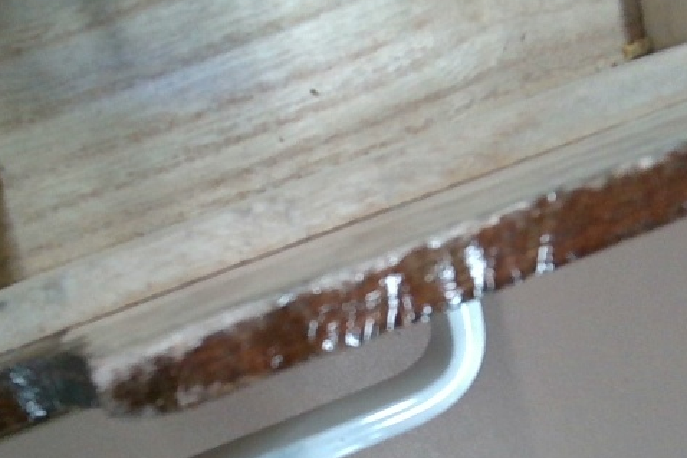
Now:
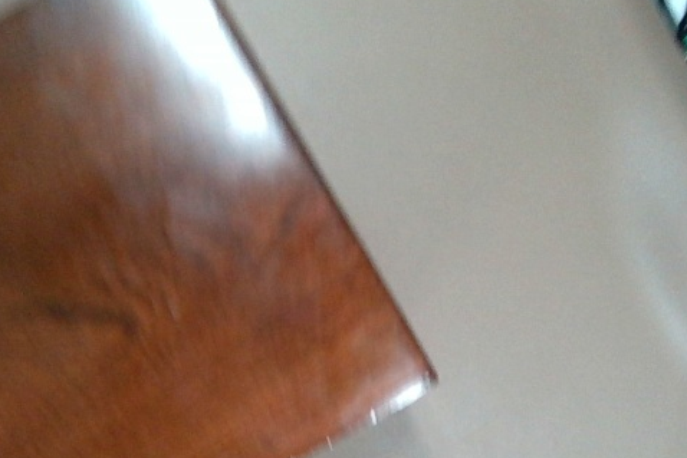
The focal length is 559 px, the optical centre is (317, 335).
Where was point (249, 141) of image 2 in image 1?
out of view
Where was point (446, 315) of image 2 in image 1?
out of view
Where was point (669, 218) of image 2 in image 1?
out of view
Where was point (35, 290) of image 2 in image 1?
out of view
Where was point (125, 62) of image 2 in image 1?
out of view
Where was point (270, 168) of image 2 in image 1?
out of view
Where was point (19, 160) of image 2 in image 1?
out of view
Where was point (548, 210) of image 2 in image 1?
out of view
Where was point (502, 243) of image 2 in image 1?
out of view
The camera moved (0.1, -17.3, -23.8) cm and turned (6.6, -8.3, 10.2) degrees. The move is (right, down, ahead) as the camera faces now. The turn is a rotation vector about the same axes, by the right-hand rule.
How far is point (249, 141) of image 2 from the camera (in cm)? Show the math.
In image 1: out of view, so can't triangulate
Depth by eye ≈ 26.3 cm
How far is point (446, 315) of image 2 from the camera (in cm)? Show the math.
In image 1: out of view, so can't triangulate
Depth by eye ≈ 48.3 cm
